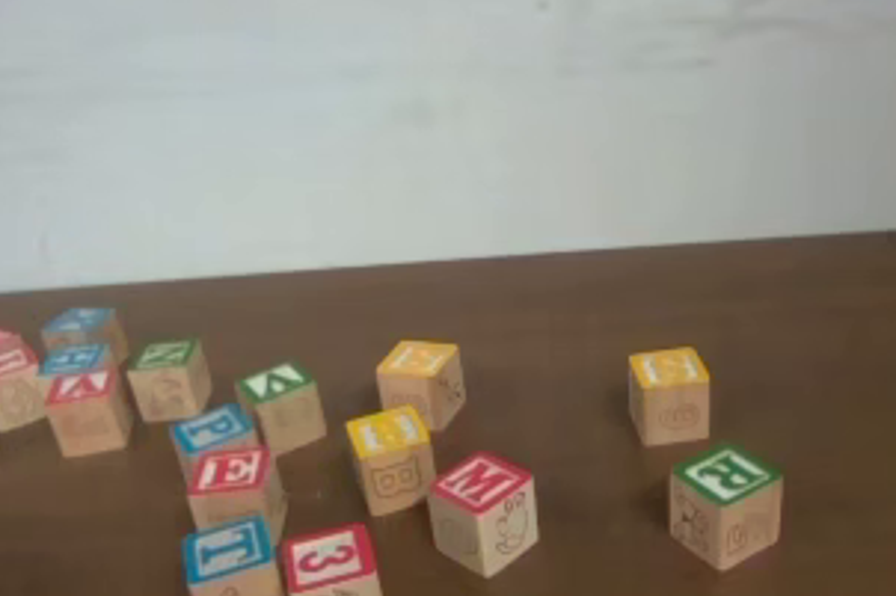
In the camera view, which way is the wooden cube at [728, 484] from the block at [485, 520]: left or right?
Right.
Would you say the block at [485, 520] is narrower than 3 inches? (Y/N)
Y.
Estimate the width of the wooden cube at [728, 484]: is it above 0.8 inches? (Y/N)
Y.
